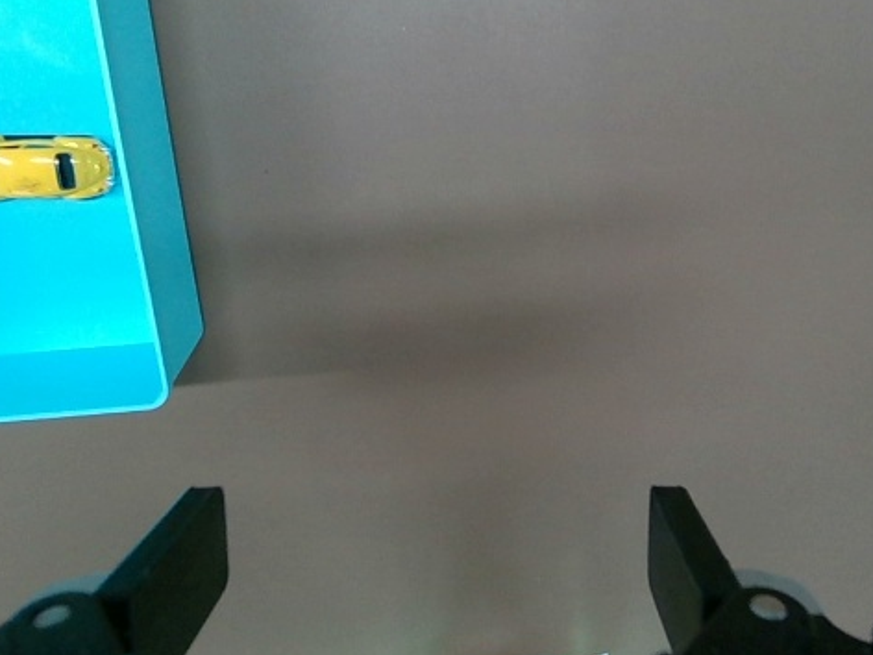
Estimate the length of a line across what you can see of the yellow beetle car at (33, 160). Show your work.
Actual size ~ 4.4 cm
Endpoints: (33, 135), (33, 197)
Apparent size = 197 - 135 = 62 px
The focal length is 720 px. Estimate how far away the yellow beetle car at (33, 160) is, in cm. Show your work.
Depth = focal length * actual size / apparent size = 720 * 4.4 / 62 = 51.1 cm
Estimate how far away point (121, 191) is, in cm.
54.2
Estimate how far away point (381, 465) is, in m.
0.601
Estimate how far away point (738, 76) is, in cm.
53.7
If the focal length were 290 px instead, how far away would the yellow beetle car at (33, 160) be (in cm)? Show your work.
Depth = focal length * actual size / apparent size = 290 * 4.4 / 62 = 20.6 cm
